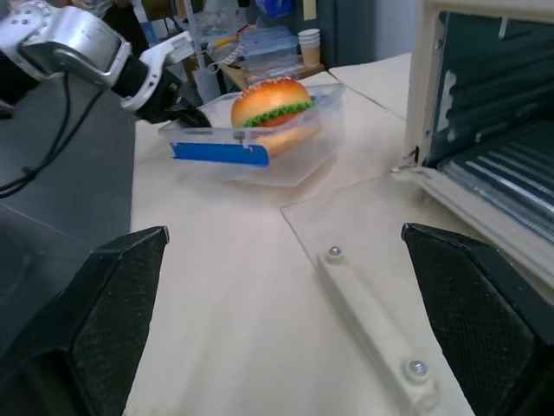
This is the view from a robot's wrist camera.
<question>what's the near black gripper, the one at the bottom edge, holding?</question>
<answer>nothing</answer>
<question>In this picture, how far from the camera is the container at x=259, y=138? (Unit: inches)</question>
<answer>13.1</answer>
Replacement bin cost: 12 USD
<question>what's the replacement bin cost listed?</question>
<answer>The replacement bin costs 12 USD.</answer>
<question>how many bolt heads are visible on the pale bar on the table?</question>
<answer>There are two bolt heads on the bar.</answer>
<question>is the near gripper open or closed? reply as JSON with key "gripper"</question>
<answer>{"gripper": "open"}</answer>
